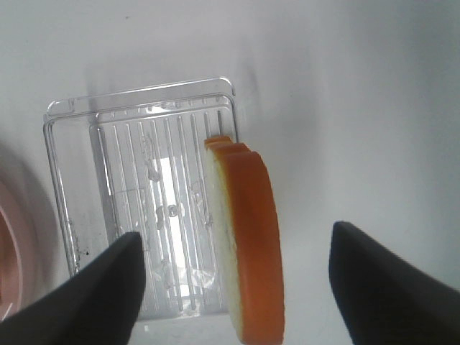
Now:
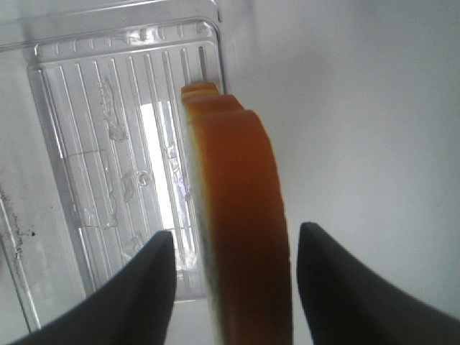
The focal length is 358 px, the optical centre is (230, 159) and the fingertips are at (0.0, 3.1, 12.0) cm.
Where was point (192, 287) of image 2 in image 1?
[210, 303]
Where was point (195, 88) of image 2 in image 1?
[215, 140]
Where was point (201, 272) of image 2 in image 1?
[217, 289]
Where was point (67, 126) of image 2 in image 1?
[116, 170]
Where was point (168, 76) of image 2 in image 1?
[194, 132]
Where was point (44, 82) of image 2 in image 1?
[101, 137]
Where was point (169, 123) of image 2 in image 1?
[194, 167]
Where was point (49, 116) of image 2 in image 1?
[103, 163]
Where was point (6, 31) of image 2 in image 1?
[77, 104]
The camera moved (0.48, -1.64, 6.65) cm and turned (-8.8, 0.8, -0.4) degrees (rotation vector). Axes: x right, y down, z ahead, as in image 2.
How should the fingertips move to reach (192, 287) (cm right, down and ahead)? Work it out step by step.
Match in image 1: (210, 303)
Lens distortion: small
With the camera's turn undone = (210, 303) rotated by (8.8, -0.8, 0.4) degrees = (205, 242)
Shift in y = 242 - 287 = -45 px
Pixels from centre = 242 - 159 = 83 px
Depth = (focal length * move down - pixels from centre * move ahead) / shift = (358 * (-1.64) - 83 * 6.65) / (-45) = (-587.12 - 551.95) / (-45) = -1139.07 / (-45) = 25.3 cm
Right of the camera = (x - centre x) * depth / focal length = (192 - 230) * 25.3 / 358 = -2.7 cm
Down from the camera = (y - centre y) * depth / focal length = (287 - 159) * 25.3 / 358 = 9.0 cm
Offset = (right, down, depth) - fingertips = (-2.7, 9.0, 25.3) - (0.0, 3.1, 12.0) = (-2.7, 5.9, 13.3) cm
Between the fingers? no
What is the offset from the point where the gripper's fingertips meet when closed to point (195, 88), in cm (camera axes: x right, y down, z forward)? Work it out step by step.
Match in image 1: (215, 140)
Lens distortion: small
With the camera's turn undone = (215, 140) rotated by (8.8, -0.8, 0.4) degrees = (210, 84)
Shift in x = 210 - 195 = 15 px
Pixels from centre = 210 - 230 = -20 px
Depth = (focal length * move right - pixels from centre * move ahead) / shift = (358 * 0.48 - (-20) * 6.65) / 15 = (171.84 - (-133)) / 15 = 304.84 / 15 = 20.3 cm
Right of the camera = (x - centre x) * depth / focal length = (195 - 230) * 20.3 / 358 = -2.0 cm
Down from the camera = (y - centre y) * depth / focal length = (88 - 159) * 20.3 / 358 = -4.0 cm
Offset = (right, down, depth) - fingertips = (-2.0, -4.0, 20.3) - (0.0, 3.1, 12.0) = (-2.0, -7.1, 8.3) cm
Between the fingers? no
